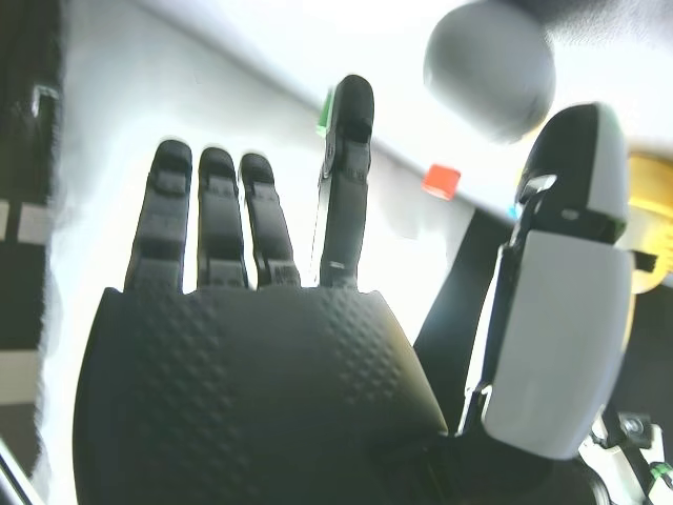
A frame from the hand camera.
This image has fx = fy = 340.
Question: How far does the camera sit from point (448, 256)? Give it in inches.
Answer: 27.7

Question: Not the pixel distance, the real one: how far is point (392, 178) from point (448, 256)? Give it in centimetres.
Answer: 25.8

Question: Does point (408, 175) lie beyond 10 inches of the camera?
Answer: yes

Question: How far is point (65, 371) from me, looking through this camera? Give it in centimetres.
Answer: 33.1

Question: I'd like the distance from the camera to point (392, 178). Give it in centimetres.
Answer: 52.4

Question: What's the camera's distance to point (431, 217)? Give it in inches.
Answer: 24.4

